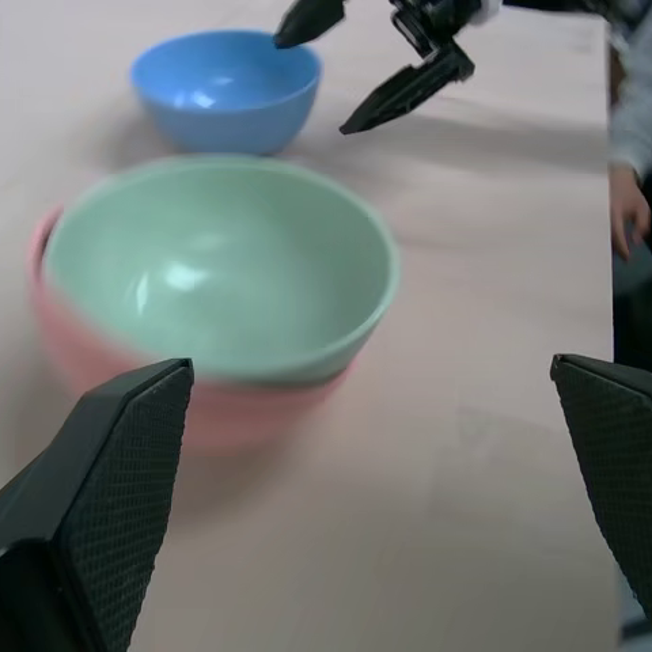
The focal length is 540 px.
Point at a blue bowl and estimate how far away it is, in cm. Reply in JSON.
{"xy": [220, 91], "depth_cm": 41.8}
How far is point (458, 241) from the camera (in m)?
0.325
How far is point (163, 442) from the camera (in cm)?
8.5
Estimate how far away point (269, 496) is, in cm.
21.6
